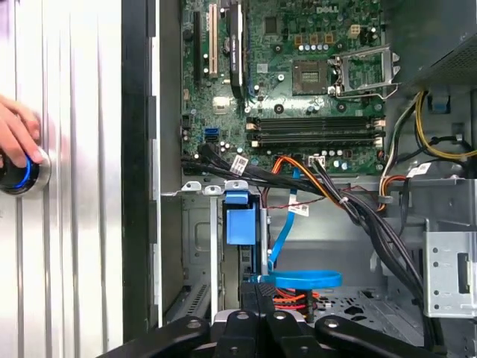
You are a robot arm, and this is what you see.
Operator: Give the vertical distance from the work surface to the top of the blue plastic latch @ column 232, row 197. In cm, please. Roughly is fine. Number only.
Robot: 16
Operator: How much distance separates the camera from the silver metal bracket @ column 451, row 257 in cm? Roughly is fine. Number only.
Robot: 21
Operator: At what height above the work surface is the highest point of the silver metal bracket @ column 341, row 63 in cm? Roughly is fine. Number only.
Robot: 4
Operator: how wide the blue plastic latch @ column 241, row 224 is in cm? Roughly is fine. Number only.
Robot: 2
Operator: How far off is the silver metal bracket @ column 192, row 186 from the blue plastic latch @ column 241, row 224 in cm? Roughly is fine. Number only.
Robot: 5
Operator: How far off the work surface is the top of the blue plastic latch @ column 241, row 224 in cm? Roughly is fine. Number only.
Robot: 16
